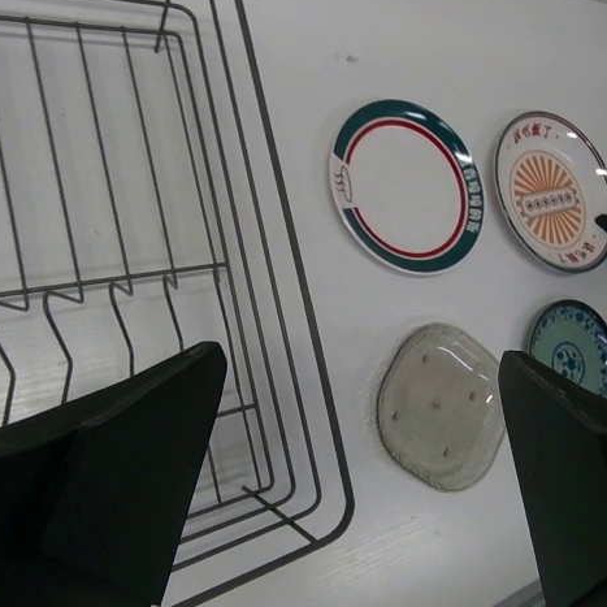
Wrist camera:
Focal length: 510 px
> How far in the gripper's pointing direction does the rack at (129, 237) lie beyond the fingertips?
The forward distance from the fingertips along the gripper's pointing direction to the rack is 7.5 in.
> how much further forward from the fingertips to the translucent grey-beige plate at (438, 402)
The axial distance from the jaws to the translucent grey-beige plate is 6.0 in.
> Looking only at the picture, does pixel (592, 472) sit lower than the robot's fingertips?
Yes.
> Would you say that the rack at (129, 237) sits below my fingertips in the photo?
No.
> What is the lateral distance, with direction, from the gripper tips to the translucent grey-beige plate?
Seen from the wrist camera, the translucent grey-beige plate is offset from the fingertips by 2.4 in to the right.
